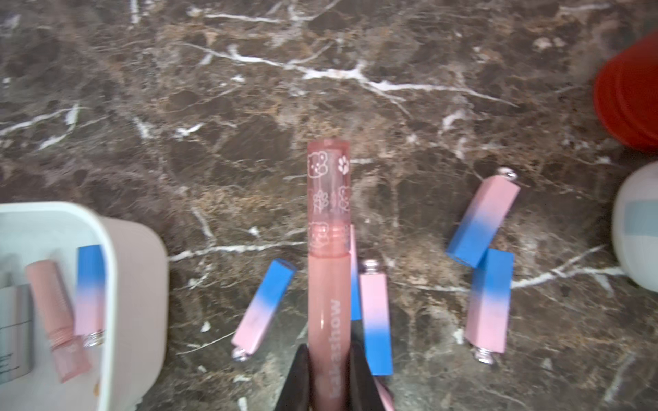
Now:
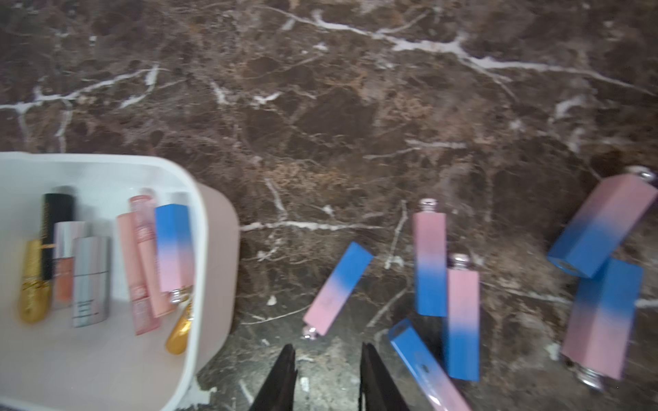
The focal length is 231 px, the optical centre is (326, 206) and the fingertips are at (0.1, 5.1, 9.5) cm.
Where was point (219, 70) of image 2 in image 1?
[141, 105]
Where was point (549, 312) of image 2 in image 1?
[452, 301]
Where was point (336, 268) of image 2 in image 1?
[260, 287]
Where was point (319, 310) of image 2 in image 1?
[246, 331]
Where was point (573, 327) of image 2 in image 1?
[470, 312]
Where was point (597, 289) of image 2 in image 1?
[482, 277]
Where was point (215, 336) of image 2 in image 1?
[144, 372]
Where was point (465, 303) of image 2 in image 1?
[375, 305]
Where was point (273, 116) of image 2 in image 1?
[197, 146]
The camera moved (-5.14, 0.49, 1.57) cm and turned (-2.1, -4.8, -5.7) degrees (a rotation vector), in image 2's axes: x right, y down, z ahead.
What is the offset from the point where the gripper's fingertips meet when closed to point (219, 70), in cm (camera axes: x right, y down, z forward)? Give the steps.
Same point in image 1: (141, 105)
Lens distortion: small
With the camera's turn undone = (141, 105) rotated by (2.1, 4.8, 5.7) degrees = (179, 85)
Shift in x = 179 - 219 = -40 px
Pixels from centre = 179 - 326 = -147 px
Depth = (focal length × move right - pixels from centre × move ahead) / shift = (231 × (-5.14) - (-147) × 1.57) / (-40) = (-1187.34 - (-230.79)) / (-40) = -956.55 / (-40) = 23.9 cm
Right of the camera ≈ -11.1 cm
Down from the camera ≈ -13.1 cm
Offset = (right, down, depth) - fingertips = (-11.1, -13.1, 23.9) - (0.1, 5.1, 9.5) = (-11.2, -18.2, 14.4) cm
Between the fingers? no
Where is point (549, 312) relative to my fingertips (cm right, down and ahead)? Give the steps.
Same point in image 1: (452, 301)
Lens distortion: small
With the camera's turn undone = (452, 301) rotated by (2.1, 4.8, 5.7) degrees = (466, 309)
Shift in x = 466 - 549 = -83 px
Pixels from centre = 466 - 326 = 140 px
Depth = (focal length × move right - pixels from centre × move ahead) / shift = (231 × (-5.14) - 140 × 1.57) / (-83) = (-1187.34 - 219.8) / (-83) = -1407.14 / (-83) = 17.0 cm
Right of the camera ≈ 16.5 cm
Down from the camera ≈ 7.3 cm
Offset = (right, down, depth) - fingertips = (16.5, 7.3, 17.0) - (0.1, 5.1, 9.5) = (16.4, 2.2, 7.5) cm
Between the fingers? no
